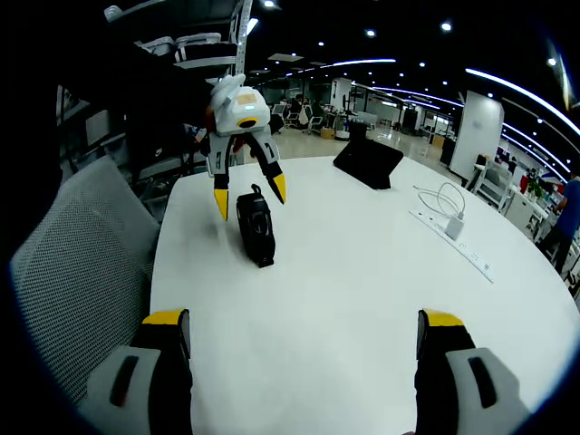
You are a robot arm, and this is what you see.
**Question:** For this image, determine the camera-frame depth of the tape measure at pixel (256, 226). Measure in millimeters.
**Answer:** approximately 265 millimeters

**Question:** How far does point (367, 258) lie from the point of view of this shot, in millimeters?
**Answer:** approximately 307 millimeters

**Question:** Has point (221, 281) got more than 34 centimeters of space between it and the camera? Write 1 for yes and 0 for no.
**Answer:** 0

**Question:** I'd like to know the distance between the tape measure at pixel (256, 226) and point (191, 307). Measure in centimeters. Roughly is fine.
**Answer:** approximately 15 centimeters

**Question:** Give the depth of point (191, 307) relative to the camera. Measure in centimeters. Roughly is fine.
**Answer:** approximately 21 centimeters

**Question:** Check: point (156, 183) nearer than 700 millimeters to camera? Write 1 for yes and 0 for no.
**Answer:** 0

